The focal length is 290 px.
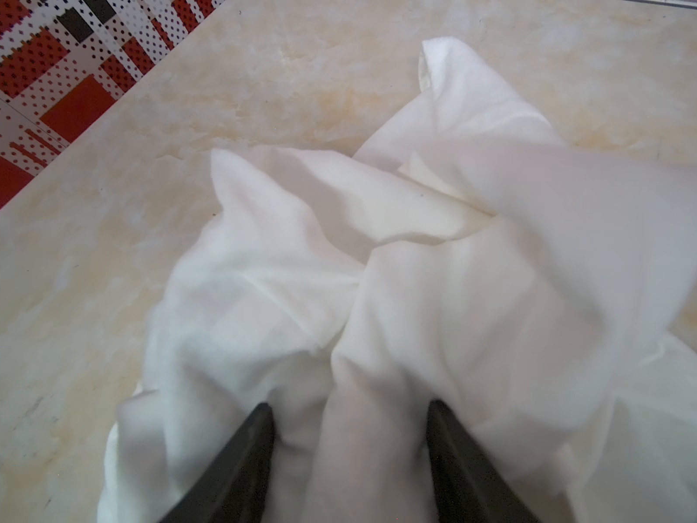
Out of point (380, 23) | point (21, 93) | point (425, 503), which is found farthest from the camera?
point (21, 93)

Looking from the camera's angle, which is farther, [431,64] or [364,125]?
[364,125]

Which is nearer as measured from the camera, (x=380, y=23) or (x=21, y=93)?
(x=380, y=23)

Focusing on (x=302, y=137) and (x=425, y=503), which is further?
(x=302, y=137)

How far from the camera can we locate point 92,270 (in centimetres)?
20.4

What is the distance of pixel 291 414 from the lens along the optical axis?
0.096 m

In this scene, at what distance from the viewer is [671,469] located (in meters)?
0.099

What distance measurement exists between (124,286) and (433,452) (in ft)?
0.671

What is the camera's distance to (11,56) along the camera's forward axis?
0.272 m

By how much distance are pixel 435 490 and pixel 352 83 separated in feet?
0.790

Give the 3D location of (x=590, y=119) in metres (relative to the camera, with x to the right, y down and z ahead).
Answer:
(0.149, -0.082, 0.176)

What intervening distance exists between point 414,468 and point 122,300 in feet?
0.641

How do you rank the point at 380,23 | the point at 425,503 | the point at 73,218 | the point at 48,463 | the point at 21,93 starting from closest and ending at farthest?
the point at 425,503
the point at 48,463
the point at 73,218
the point at 380,23
the point at 21,93

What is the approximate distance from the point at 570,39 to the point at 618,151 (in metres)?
0.099

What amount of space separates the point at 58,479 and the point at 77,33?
37.7cm

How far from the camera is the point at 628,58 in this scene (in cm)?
18.8

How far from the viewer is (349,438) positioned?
8.7 centimetres

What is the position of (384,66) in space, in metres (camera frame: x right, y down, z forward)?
(0.029, -0.145, 0.229)

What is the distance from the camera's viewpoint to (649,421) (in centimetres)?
10.2

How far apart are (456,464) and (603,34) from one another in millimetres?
281

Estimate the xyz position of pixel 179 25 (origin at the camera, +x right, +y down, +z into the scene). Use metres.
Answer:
(-0.215, -0.282, 0.370)

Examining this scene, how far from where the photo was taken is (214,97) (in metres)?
0.255

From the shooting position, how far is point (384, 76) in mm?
224
